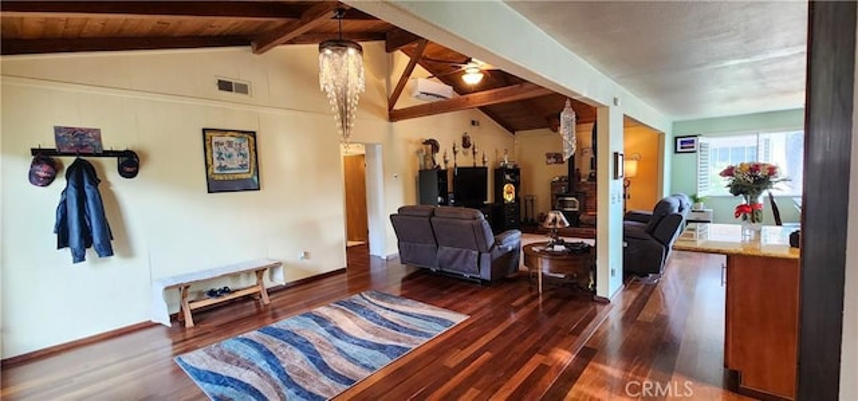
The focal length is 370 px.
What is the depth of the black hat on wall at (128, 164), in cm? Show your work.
Edge pixels: (128, 149), (128, 179)
Physical span ≈ 27.6 cm
Apparent span = 179 - 149 = 30 px
Depth = focal length * physical span / apparent span = 370 * 27.6 / 30 = 340.4 cm
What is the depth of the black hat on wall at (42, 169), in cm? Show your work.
Edge pixels: (42, 155), (42, 187)
Physical span ≈ 26.9 cm
Apparent span = 187 - 155 = 32 px
Depth = focal length * physical span / apparent span = 370 * 26.9 / 32 = 311.0 cm
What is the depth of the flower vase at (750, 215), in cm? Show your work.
Edge pixels: (749, 194), (747, 241)
Physical span ≈ 36.7 cm
Apparent span = sqrt((749 - 747)^2 + (241 - 194)^2) = 47 px
Depth = focal length * physical span / apparent span = 370 * 36.7 / 47 = 288.9 cm
